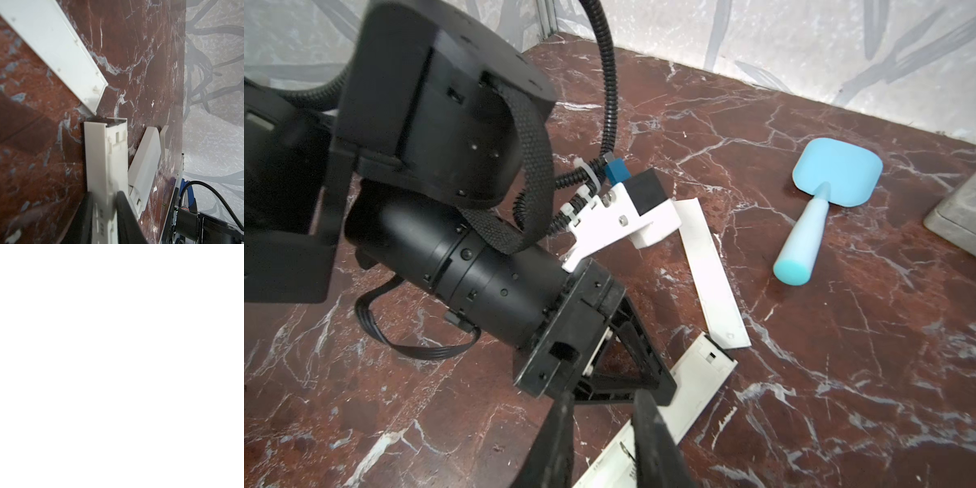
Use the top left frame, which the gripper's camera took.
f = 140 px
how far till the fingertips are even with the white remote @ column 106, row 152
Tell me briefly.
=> 6 mm from the fingertips.
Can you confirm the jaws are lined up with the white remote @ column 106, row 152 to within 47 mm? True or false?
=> True.
